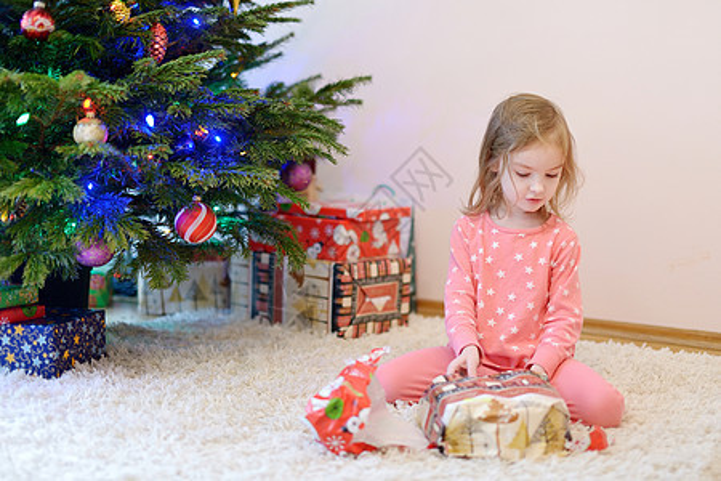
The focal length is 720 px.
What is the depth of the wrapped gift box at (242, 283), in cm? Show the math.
Edges: (240, 256), (240, 316)
True span ~ 16.0 cm
Apparent span = 316 - 256 = 60 px
Depth = focal length * true span / apparent span = 720 * 16.0 / 60 = 192.0 cm
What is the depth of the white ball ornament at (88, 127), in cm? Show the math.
Edges: (72, 132), (108, 132)
True span ~ 5.9 cm
Apparent span = 108 - 72 = 36 px
Depth = focal length * true span / apparent span = 720 * 5.9 / 36 = 118.0 cm
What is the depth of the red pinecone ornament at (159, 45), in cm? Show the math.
Edges: (160, 23), (157, 62)
True span ~ 7.3 cm
Apparent span = sqrt((160 - 157)**2 + (62 - 23)**2) = 39 px
Depth = focal length * true span / apparent span = 720 * 7.3 / 39 = 134.8 cm
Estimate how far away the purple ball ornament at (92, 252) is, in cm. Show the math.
Edges: (76, 254), (114, 254)
True span ~ 6.8 cm
Apparent span = 114 - 76 = 38 px
Depth = focal length * true span / apparent span = 720 * 6.8 / 38 = 128.8 cm
